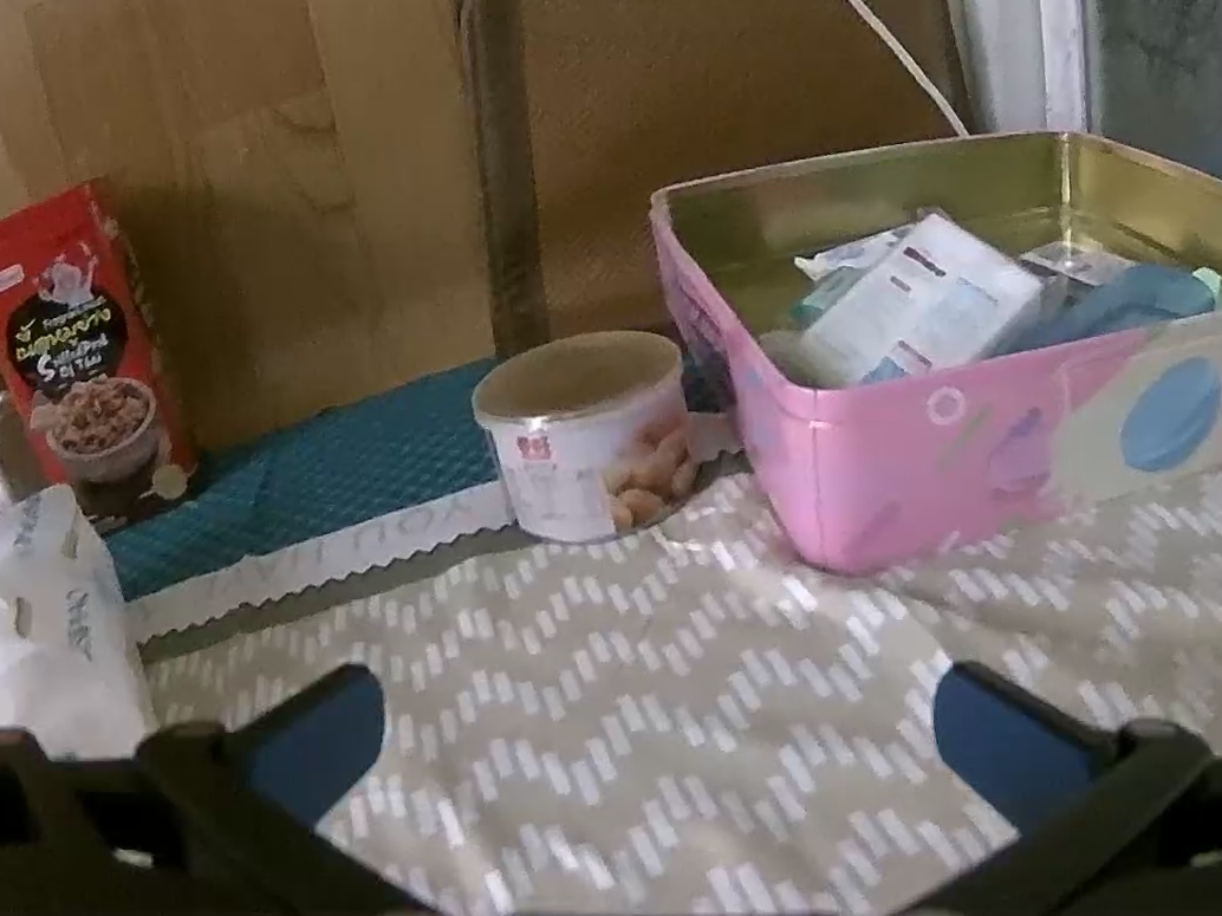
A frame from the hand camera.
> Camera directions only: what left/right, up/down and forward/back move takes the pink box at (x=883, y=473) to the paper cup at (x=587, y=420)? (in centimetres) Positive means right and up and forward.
(-9.4, +1.8, +3.7)
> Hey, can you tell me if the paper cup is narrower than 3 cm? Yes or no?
no
